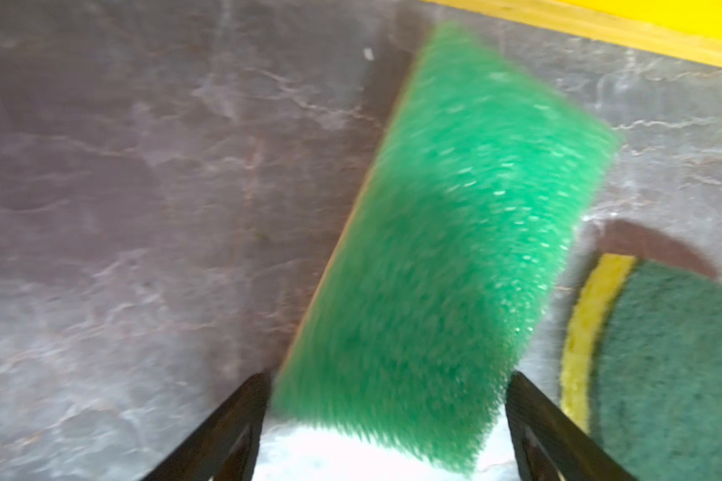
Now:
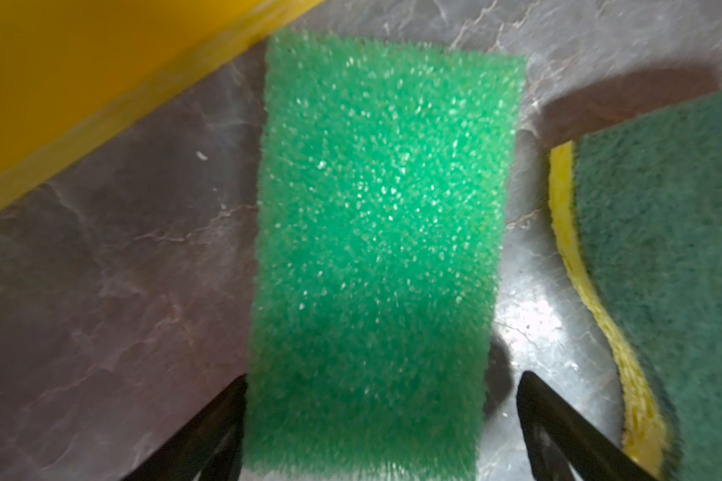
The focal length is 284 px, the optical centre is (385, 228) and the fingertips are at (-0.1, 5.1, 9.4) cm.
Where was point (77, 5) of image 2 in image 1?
out of view
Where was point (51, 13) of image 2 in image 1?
out of view
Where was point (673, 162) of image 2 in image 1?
[691, 315]
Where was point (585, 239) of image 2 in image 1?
[610, 329]
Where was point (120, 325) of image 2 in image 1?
[191, 133]
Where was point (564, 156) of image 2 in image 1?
[619, 264]
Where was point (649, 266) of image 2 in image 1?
[641, 375]
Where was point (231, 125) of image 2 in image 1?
[406, 52]
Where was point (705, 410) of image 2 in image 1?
out of view
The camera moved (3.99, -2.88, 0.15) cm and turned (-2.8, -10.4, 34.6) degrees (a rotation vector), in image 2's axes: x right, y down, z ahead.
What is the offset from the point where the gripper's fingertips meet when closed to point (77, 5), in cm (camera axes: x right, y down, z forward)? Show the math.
In image 1: out of view, so can't triangulate
Estimated depth ≈ 8.0 cm
Right of the camera ≈ -8.7 cm
Down from the camera ≈ -5.9 cm
From the fingertips = (right, down, depth) - fingertips = (-8.7, -5.9, 8.0) - (-0.1, 5.1, 9.4) = (-8.6, -11.0, -1.4) cm
If I closed now, would that point be between the fingertips? no
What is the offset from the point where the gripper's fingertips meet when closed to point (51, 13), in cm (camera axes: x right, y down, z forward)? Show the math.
In image 1: out of view, so can't triangulate
Estimated depth ≈ 7.9 cm
Right of the camera ≈ -9.4 cm
Down from the camera ≈ -5.6 cm
From the fingertips = (right, down, depth) - fingertips = (-9.4, -5.6, 7.9) - (-0.1, 5.1, 9.4) = (-9.3, -10.7, -1.5) cm
If I closed now, would that point be between the fingertips? no
